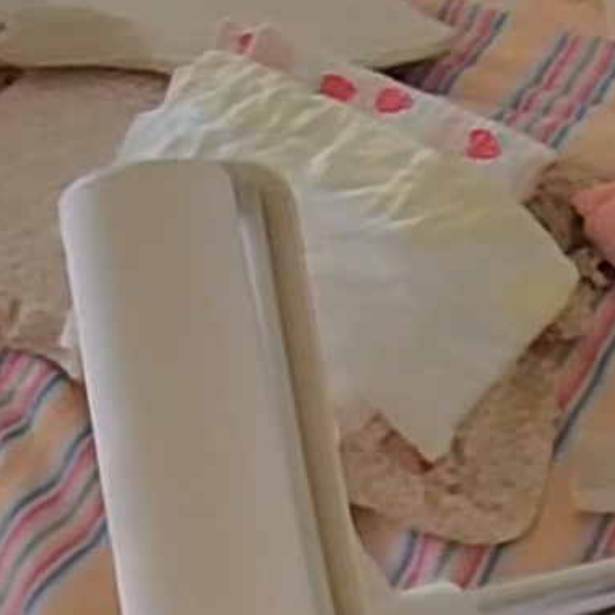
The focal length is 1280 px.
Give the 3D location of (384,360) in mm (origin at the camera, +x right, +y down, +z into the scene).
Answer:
(59, 39, 964)

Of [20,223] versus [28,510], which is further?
[20,223]

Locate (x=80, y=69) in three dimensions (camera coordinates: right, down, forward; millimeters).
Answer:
(-222, -236, 1277)

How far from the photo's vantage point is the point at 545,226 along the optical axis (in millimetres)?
1117

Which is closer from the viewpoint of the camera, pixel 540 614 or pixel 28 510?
pixel 540 614

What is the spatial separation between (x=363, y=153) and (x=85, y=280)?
2.600 ft

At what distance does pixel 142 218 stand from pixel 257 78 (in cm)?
86.4

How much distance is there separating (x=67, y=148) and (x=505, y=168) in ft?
1.353

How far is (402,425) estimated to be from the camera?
0.969 m

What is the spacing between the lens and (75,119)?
1.239 m

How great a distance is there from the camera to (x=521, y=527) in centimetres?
98.8

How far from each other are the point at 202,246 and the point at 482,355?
0.702 metres

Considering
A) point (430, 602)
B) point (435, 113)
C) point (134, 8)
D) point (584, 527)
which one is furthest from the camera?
point (134, 8)

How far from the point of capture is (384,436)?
97.0cm

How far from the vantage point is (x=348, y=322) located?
973 mm

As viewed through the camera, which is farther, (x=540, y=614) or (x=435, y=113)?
(x=435, y=113)

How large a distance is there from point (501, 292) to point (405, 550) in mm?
217

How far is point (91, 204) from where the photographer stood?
30.1 cm

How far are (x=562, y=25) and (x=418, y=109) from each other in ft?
1.106

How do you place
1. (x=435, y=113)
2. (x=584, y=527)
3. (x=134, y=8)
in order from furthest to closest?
(x=134, y=8), (x=435, y=113), (x=584, y=527)

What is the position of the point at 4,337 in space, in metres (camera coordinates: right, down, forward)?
(-0.269, 0.026, 1.180)

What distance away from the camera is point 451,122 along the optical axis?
1.147m

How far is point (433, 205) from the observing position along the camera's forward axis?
3.443ft
